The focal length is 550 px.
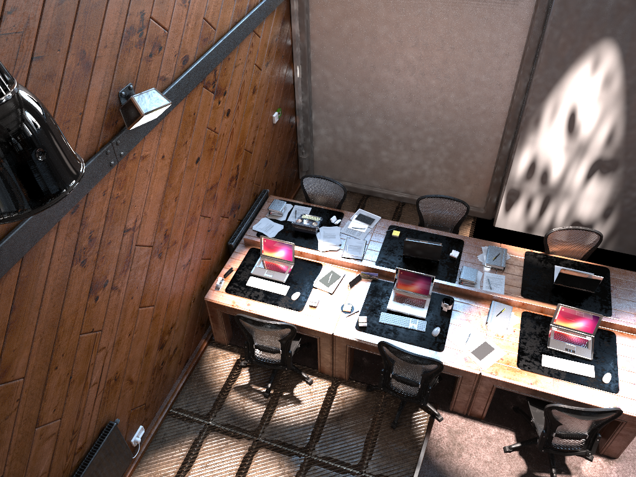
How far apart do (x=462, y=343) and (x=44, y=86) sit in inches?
155

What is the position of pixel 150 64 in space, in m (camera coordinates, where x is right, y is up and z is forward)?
(-1.23, 1.28, 4.06)

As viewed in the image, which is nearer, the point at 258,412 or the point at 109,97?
the point at 109,97

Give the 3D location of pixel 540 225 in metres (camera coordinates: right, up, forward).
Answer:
(2.78, 0.17, 6.88)

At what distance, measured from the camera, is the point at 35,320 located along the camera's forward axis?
3.49 metres

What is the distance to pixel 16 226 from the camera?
3.18 meters

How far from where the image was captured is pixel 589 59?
5403 mm

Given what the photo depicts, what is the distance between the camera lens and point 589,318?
502cm

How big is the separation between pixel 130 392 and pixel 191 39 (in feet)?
10.0

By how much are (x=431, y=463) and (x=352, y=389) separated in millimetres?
1039

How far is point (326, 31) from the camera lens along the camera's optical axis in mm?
6477

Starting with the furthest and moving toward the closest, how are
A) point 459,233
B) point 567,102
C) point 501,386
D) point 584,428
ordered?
point 459,233 → point 567,102 → point 501,386 → point 584,428

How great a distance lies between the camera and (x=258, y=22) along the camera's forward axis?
5.50 metres

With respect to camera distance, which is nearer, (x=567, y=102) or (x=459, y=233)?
(x=567, y=102)

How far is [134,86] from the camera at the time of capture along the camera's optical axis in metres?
3.93

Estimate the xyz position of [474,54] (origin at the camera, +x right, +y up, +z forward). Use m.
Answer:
(1.73, 2.03, 6.07)

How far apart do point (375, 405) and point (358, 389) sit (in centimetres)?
25

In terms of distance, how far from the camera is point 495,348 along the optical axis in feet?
16.6

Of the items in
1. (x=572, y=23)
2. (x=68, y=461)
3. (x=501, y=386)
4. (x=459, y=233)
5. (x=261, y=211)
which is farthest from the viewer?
(x=459, y=233)

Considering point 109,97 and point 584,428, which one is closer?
point 109,97

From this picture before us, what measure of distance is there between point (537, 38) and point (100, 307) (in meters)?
4.93

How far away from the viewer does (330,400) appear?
218 inches

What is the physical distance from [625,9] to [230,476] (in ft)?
18.2
